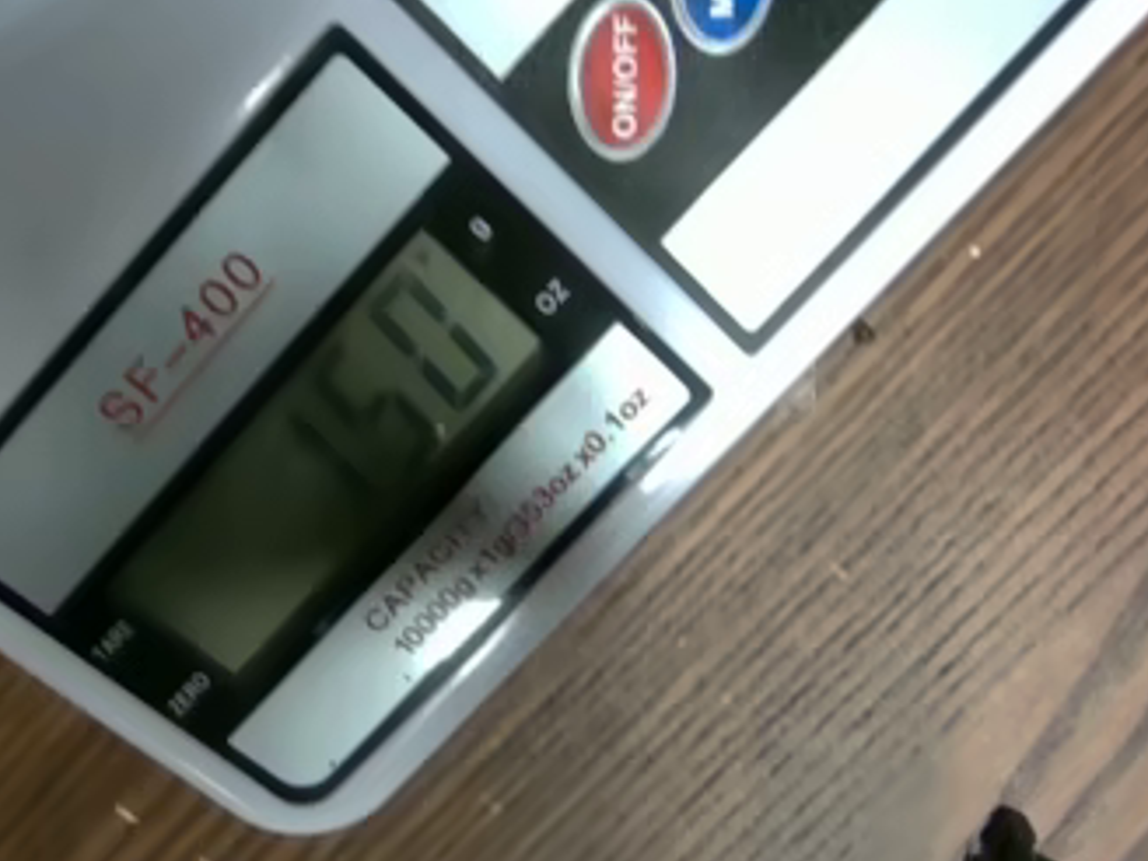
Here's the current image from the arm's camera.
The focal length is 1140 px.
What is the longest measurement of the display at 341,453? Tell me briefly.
5.0 centimeters end to end.

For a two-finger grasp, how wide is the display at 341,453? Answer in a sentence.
It measures about 2.0 centimeters.

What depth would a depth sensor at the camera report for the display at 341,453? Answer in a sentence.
The display at 341,453 sits about 12.3 centimeters away.

